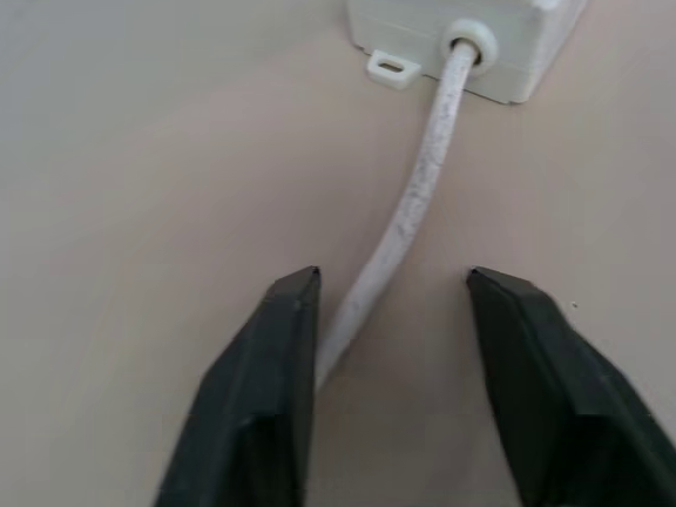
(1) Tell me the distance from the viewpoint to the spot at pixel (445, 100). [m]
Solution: It's 0.11m away.
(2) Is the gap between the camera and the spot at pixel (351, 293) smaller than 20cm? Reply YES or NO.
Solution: YES.
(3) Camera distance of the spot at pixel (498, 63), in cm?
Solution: The spot at pixel (498, 63) sits about 11cm away.
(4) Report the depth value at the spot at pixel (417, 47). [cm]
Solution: I'd say 12cm.
